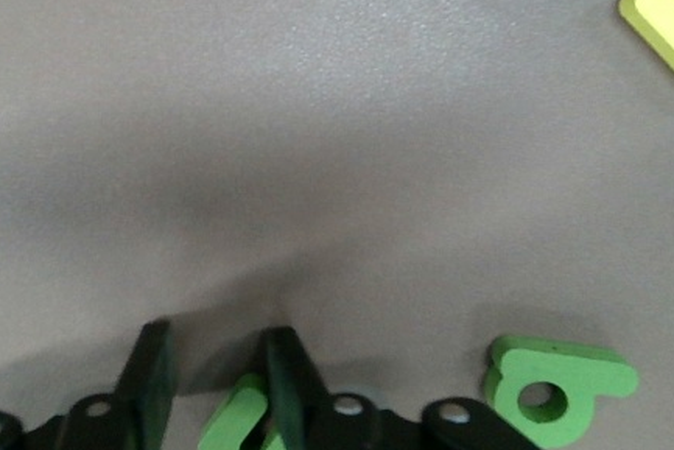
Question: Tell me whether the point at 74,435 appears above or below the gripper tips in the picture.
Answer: Below.

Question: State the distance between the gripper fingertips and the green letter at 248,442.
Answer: 23 mm.

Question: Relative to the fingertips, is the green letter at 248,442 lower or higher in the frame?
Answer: Lower.

